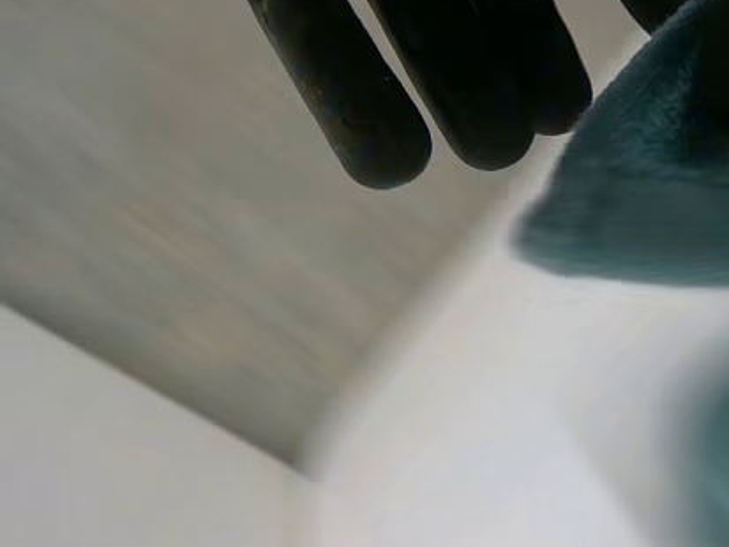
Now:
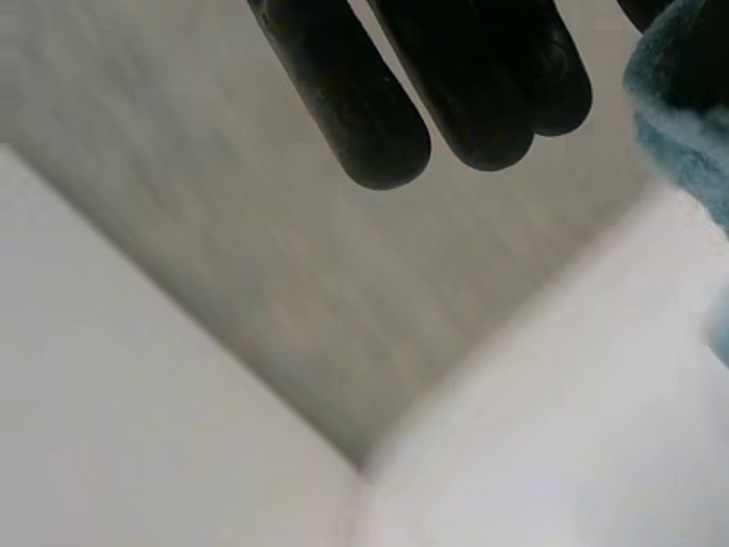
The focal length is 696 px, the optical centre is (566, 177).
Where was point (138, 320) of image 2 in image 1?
out of view
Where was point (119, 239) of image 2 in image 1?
out of view
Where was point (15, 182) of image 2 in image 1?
out of view
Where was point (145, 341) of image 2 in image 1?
out of view
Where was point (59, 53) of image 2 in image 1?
out of view
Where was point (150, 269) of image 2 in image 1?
out of view
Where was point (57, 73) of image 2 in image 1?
out of view
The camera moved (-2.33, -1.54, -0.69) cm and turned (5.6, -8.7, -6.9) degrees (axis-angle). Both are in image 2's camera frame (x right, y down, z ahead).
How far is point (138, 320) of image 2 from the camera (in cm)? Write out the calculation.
In image 1: out of view, so can't triangulate
Depth ≈ 50.3 cm
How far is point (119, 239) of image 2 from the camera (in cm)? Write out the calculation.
In image 1: out of view, so can't triangulate
Depth ≈ 56.3 cm
